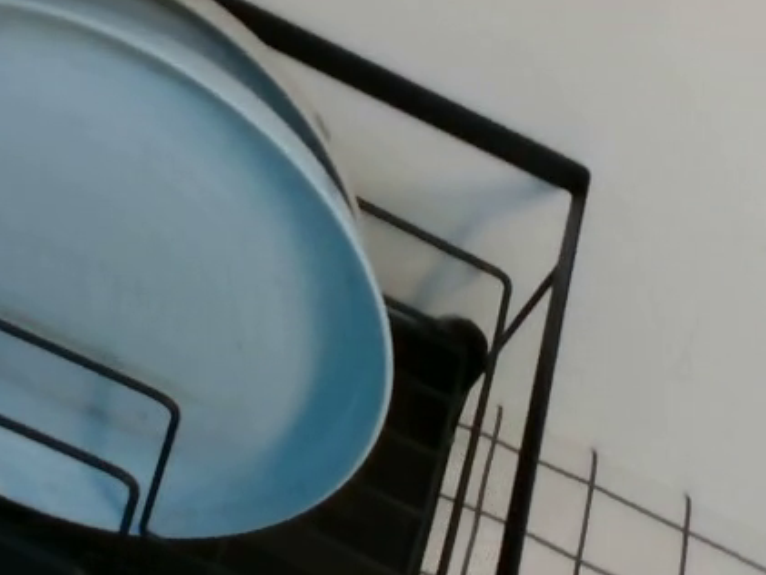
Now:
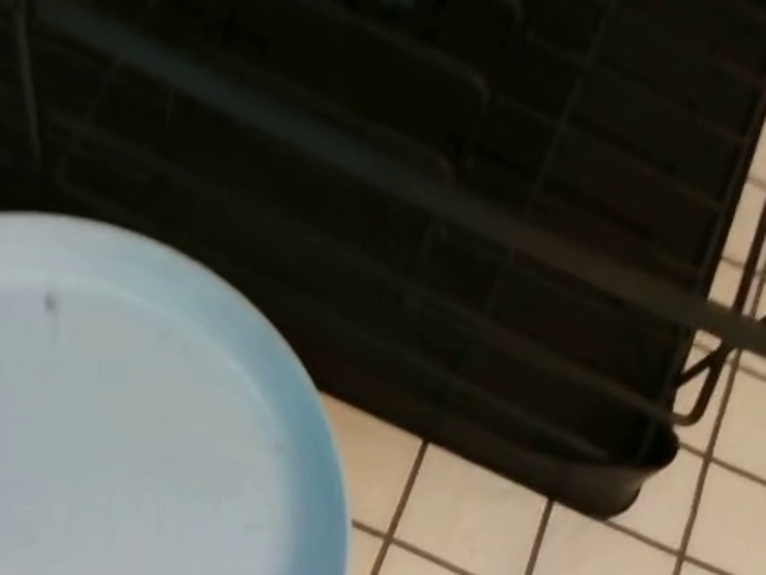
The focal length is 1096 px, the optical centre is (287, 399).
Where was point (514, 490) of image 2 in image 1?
out of view
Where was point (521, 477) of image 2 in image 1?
out of view
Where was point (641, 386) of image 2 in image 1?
out of view
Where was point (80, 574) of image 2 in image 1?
out of view
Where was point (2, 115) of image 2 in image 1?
out of view
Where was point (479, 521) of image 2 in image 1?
out of view
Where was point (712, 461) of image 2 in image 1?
out of view
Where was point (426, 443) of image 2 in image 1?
out of view
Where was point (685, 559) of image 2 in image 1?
out of view
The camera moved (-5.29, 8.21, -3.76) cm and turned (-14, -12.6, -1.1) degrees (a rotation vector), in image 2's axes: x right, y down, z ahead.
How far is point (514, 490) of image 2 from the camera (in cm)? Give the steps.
Match in image 1: out of view, so can't triangulate
Depth by eye ≈ 40.4 cm
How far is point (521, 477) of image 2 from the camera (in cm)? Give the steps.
Match in image 1: out of view, so can't triangulate
Depth by eye ≈ 40.3 cm
